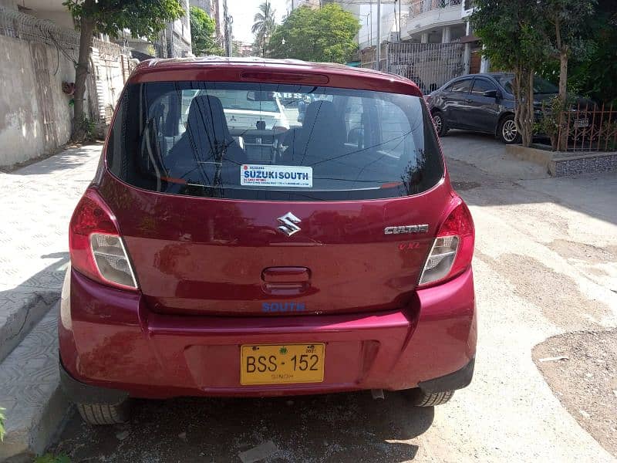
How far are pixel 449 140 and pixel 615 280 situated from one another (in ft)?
29.4

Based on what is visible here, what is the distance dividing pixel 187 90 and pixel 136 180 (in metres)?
0.44

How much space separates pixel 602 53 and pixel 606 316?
842 centimetres

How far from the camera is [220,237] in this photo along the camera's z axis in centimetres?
207

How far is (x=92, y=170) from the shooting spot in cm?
911

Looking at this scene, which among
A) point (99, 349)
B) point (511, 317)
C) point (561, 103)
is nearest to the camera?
point (99, 349)

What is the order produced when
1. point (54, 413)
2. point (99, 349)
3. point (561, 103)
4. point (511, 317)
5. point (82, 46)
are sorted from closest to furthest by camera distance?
point (99, 349), point (54, 413), point (511, 317), point (561, 103), point (82, 46)

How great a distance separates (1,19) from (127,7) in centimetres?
267

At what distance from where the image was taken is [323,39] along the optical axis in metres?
48.2

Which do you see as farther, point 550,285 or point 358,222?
point 550,285

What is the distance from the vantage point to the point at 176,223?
206cm

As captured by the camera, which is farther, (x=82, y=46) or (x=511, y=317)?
(x=82, y=46)

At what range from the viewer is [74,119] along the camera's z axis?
40.4 ft

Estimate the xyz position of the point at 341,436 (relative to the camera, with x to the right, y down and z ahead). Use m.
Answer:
(0.16, 1.01, 2.62)

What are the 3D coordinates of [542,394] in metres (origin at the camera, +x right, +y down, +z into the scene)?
(1.34, 0.93, 3.03)

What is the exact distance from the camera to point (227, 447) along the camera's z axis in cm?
252

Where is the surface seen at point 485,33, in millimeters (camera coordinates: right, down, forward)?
(3318, -3708, 9961)

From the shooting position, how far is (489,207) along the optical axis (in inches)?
291

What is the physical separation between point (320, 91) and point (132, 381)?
1440 mm

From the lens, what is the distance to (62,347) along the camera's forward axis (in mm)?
2264

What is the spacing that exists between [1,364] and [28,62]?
28.1 ft

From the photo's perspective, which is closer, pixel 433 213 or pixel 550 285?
pixel 433 213

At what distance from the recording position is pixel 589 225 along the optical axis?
21.1 ft
